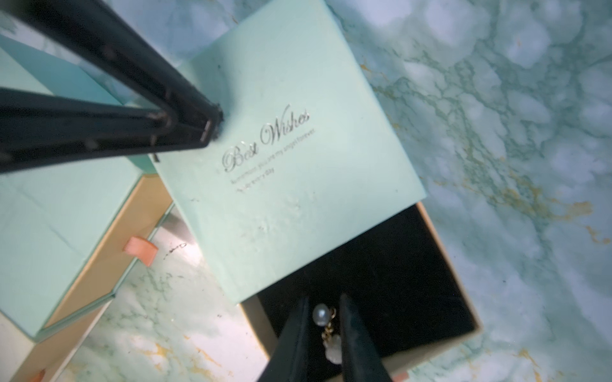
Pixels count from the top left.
Q: Could you estimate how far the mint jewelry box @ x=281, y=185 is from the fingertips of the gripper? Reply in plain English.
A: Measured from the fingertips, the mint jewelry box @ x=281, y=185 is 54 mm away.
Q: What lateral correction lines the TCP up with the pearl earring @ x=321, y=312? Reply in plain English.
A: The left/right gap between the gripper fingers and the pearl earring @ x=321, y=312 measures 1 mm right.
Q: In order to align with the open drawer @ x=413, y=280, should the arm translate left or right? Reply in plain English.
A: The side of the gripper that the open drawer @ x=413, y=280 is on is the right.
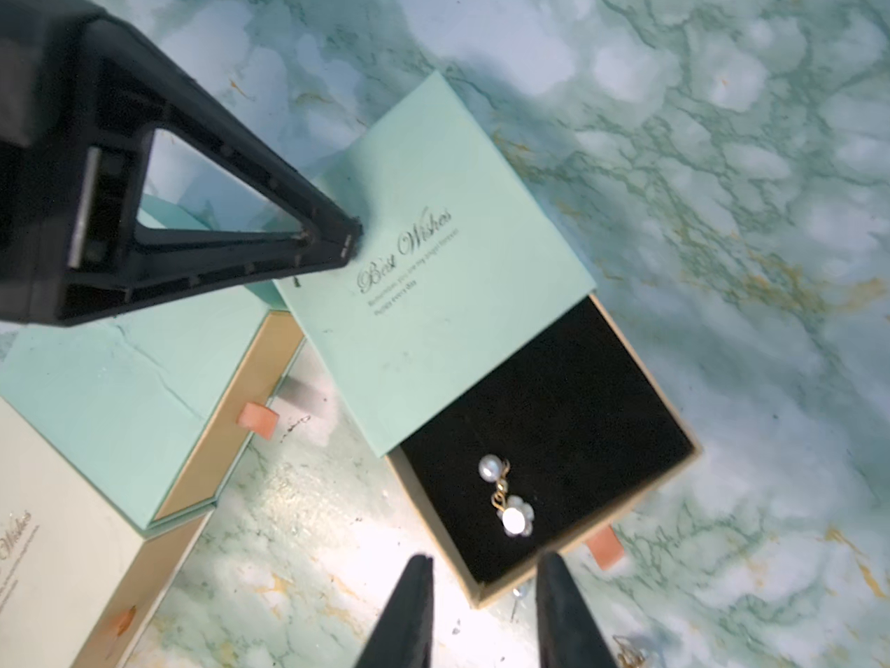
Q: Could you estimate how far the earrings @ x=507, y=498 is from the fingertips of the gripper? Reply in plain English.
A: Measured from the fingertips, the earrings @ x=507, y=498 is 64 mm away.
Q: What lateral correction lines the TCP up with the cream box @ x=14, y=559? Reply in plain English.
A: The left/right gap between the gripper fingers and the cream box @ x=14, y=559 measures 179 mm left.
Q: In order to align with the mint-green drawer-style jewelry box @ x=442, y=253, should the arm translate left or right? Reply in plain English.
A: The side of the gripper that the mint-green drawer-style jewelry box @ x=442, y=253 is on is the left.
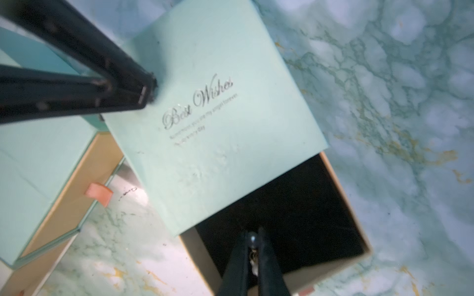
Q: Could you estimate how far the dark-lined drawer @ x=295, y=204 is from the fingertips of the gripper? Reply in plain English.
A: Measured from the fingertips, the dark-lined drawer @ x=295, y=204 is 34 mm away.
